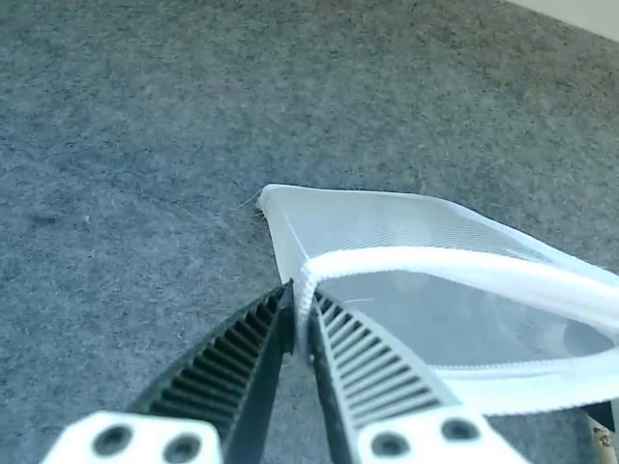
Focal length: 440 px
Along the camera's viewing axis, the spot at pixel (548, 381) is 13.1cm out.
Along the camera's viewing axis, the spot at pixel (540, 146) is 35.8cm out.
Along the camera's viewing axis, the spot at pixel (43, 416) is 25.8cm out.
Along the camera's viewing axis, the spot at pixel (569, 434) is 29.1cm out.
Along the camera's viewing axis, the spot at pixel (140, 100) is 32.9cm out.
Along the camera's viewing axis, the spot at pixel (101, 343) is 27.4cm out.
